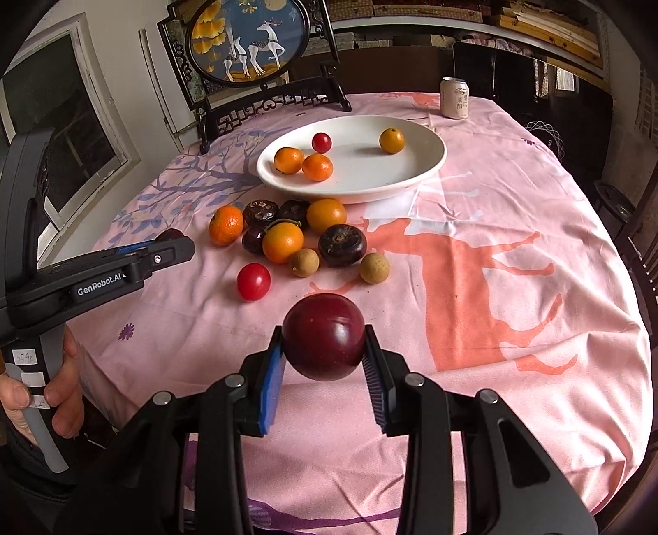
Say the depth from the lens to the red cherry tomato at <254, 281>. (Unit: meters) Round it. approx. 0.20m
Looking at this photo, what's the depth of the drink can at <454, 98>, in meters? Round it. approx. 0.38m
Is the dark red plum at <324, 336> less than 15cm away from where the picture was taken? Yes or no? yes
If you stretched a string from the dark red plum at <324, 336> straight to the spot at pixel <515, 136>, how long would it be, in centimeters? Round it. approx. 50cm
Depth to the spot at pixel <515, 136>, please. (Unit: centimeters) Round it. approx. 32cm
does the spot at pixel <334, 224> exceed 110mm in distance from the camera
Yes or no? yes
